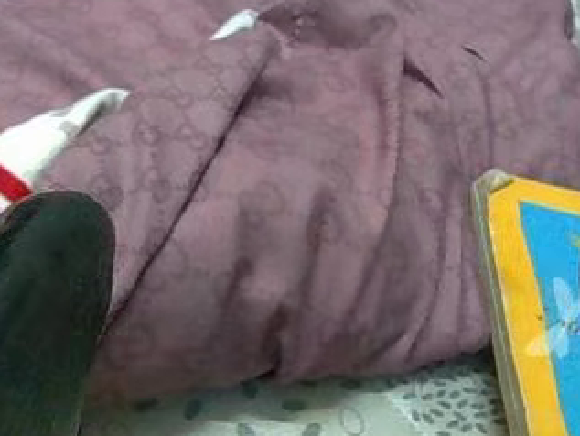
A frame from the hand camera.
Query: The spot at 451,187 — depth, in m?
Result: The spot at 451,187 lies at roughly 0.304 m from the camera.
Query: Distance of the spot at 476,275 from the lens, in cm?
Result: In camera coordinates, the spot at 476,275 has a depth of 29.4 cm.
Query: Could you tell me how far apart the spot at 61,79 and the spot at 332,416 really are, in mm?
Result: Going straight from the spot at 61,79 to the spot at 332,416 covers 185 mm.
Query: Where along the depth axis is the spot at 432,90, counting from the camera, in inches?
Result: In camera coordinates, the spot at 432,90 has a depth of 13.3 in.
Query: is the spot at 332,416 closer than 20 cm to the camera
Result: Nope.
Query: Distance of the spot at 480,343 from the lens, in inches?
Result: In this image, the depth of the spot at 480,343 is roughly 11.1 in.
